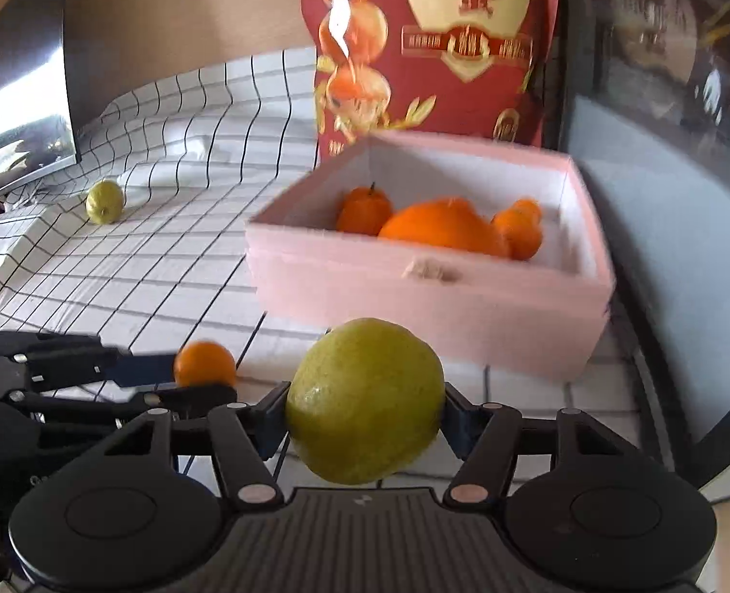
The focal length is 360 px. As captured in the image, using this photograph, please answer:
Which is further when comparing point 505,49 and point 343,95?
point 343,95

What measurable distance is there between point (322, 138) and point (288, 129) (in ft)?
0.210

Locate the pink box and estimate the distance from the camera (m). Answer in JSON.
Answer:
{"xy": [431, 310], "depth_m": 0.178}

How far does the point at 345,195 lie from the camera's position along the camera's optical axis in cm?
29.9

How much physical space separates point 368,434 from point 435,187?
282 millimetres

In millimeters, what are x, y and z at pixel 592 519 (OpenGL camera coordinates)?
(38, -37, -43)

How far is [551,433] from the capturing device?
0.076m

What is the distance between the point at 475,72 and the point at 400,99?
0.076 m

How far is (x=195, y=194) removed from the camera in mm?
421

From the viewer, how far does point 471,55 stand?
25.5 cm

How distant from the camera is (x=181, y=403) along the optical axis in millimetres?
136

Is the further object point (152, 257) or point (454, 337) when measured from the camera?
point (152, 257)

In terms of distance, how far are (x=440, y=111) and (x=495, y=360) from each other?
0.234m

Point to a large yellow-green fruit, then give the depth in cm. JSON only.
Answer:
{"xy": [367, 400], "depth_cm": 9.1}

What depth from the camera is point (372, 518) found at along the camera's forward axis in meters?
0.051

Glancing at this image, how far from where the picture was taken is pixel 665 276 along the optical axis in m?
0.143

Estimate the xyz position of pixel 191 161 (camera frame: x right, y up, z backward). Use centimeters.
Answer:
(-22.8, 18.0, -41.4)

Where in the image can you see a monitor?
[21,122]

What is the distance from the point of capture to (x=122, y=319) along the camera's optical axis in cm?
24.2

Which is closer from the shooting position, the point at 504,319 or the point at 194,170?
the point at 504,319
